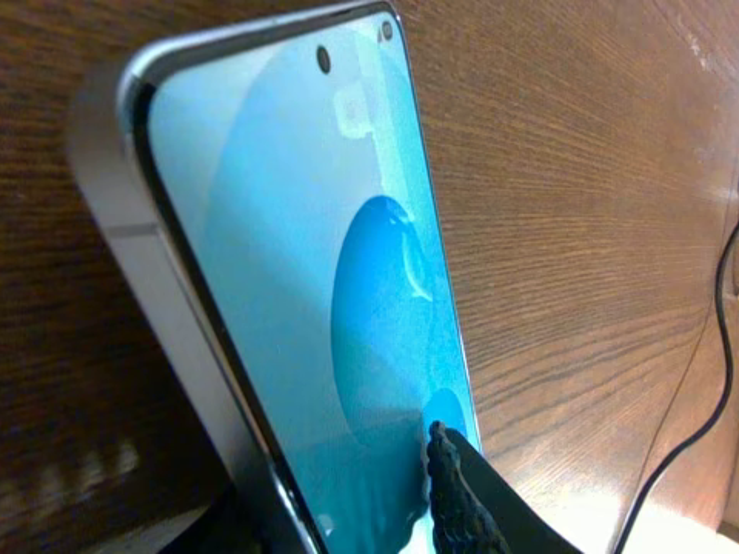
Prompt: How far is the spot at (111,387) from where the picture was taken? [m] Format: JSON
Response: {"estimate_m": 0.073}

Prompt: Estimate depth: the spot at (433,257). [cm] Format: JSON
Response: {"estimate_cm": 10.1}

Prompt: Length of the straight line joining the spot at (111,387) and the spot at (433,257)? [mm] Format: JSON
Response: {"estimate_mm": 61}

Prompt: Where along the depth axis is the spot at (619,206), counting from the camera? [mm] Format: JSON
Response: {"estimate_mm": 208}

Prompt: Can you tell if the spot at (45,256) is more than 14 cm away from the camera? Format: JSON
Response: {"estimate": false}

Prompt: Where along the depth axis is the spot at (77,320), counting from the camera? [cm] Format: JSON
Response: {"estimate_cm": 6.8}

